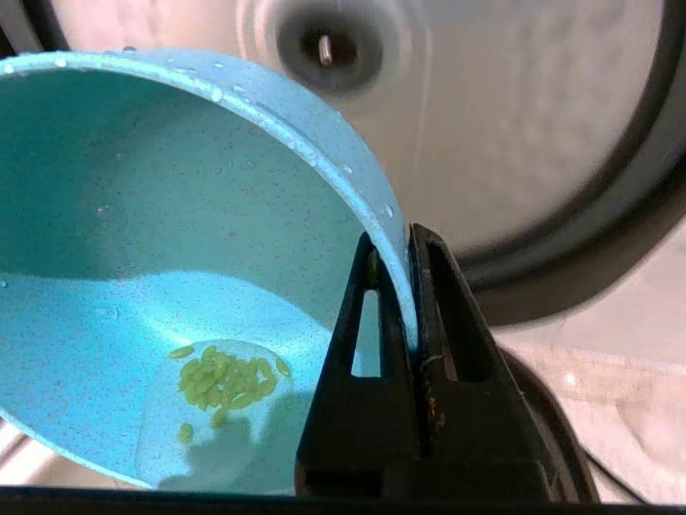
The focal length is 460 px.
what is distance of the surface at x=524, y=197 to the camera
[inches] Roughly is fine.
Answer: 7in.
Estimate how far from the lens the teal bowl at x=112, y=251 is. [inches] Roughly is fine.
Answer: 7in.
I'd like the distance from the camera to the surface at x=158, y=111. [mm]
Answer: 137mm.
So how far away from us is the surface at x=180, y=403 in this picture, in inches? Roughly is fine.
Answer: 7in.
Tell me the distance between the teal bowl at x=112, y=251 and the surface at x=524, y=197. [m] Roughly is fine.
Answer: 0.16m.
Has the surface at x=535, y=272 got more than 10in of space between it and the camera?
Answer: No.
